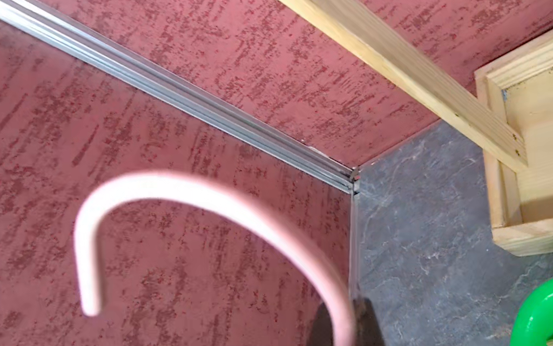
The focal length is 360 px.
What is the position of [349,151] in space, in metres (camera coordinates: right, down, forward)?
(0.155, -0.043, 0.739)

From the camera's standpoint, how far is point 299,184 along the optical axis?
0.73 meters

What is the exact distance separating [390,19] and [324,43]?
0.340 feet

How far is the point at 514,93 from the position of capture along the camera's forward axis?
1.503ft

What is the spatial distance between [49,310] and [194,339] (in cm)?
16.8

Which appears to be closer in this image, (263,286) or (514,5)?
(514,5)

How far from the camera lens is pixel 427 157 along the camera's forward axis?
57.9 cm

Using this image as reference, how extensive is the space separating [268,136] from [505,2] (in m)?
0.45

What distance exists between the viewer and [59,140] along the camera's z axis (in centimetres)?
53.6

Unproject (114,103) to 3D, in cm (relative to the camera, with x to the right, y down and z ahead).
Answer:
(-23.5, -10.3, 59.1)

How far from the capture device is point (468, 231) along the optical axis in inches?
18.57

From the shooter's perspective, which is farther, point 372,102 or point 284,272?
point 284,272

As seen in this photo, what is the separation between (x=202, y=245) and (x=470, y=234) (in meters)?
0.39

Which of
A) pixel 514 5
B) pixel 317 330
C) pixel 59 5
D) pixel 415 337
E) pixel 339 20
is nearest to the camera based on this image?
pixel 317 330

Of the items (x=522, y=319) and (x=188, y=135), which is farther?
(x=188, y=135)

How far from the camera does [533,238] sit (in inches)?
13.71

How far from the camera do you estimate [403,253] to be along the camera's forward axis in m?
0.56

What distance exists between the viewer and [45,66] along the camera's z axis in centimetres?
55.6

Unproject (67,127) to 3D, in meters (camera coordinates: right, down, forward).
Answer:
(-0.272, -0.064, 0.546)

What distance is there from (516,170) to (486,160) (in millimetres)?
42

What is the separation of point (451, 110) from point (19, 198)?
501 millimetres

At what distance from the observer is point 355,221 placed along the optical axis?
749 millimetres

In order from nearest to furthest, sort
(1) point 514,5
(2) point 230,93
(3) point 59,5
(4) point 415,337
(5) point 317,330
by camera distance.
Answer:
1. (5) point 317,330
2. (1) point 514,5
3. (4) point 415,337
4. (3) point 59,5
5. (2) point 230,93
